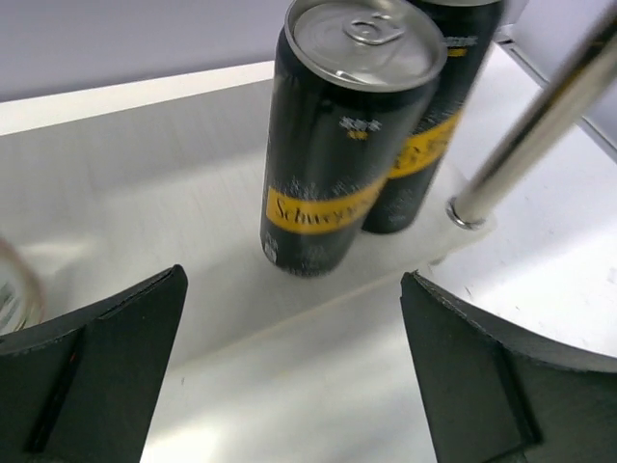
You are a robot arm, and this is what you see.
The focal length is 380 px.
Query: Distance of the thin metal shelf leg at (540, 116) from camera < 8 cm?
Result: No.
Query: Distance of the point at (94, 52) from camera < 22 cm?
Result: No.
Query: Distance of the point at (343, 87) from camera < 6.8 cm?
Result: No.
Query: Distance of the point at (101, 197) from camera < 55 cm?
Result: Yes.
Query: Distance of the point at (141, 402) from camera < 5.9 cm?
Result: No.
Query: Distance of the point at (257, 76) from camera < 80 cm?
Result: Yes.
